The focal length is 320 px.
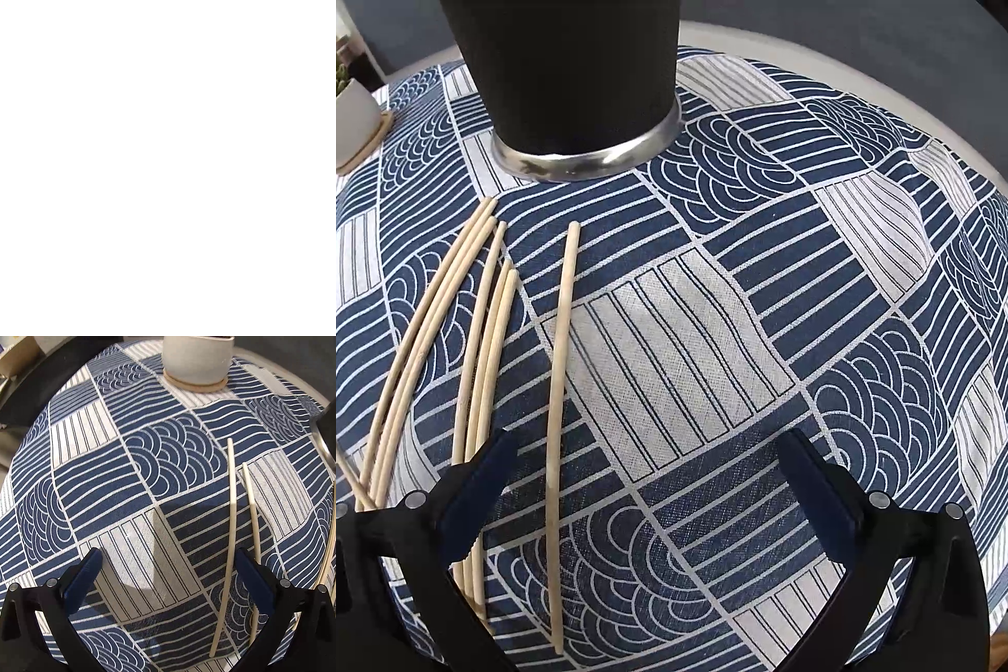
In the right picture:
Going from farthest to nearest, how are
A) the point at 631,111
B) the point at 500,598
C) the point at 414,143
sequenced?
the point at 414,143 → the point at 631,111 → the point at 500,598

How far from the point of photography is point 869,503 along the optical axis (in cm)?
6.5

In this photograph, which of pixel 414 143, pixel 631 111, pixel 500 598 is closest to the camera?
pixel 500 598

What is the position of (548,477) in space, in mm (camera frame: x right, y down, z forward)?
(-45, 52, 102)

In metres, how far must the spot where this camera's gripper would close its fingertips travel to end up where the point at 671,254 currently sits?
0.074

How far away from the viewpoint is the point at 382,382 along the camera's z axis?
0.344ft

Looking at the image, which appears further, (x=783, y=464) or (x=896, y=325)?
(x=896, y=325)

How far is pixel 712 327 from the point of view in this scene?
0.402 ft

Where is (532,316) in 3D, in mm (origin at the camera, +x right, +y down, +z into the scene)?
(-56, -8, 119)

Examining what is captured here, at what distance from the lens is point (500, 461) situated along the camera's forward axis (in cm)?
8.9

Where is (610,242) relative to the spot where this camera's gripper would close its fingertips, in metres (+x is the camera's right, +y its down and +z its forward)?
(-0.015, -0.079, 0.001)

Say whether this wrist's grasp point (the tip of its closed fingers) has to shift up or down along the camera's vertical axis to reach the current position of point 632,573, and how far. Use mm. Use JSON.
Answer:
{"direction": "down", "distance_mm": 51}

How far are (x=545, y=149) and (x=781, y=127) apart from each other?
0.140 meters

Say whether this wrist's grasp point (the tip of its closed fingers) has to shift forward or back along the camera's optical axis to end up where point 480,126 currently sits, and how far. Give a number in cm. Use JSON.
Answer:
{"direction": "forward", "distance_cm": 2.1}

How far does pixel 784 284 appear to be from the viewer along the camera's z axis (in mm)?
130

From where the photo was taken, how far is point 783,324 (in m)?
0.125

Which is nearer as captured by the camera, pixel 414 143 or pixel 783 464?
pixel 783 464

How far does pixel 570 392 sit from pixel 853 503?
0.101 metres

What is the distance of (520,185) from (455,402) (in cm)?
10.9

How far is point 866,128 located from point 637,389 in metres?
0.251

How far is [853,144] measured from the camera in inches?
6.45

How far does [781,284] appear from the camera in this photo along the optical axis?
0.130 m

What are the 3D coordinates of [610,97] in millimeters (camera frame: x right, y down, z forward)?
(-24, -103, 107)

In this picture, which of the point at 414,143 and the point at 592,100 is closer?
the point at 592,100

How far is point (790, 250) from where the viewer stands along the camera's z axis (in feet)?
0.442

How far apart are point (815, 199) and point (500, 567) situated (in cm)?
22.8

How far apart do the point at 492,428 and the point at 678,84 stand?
0.750 ft
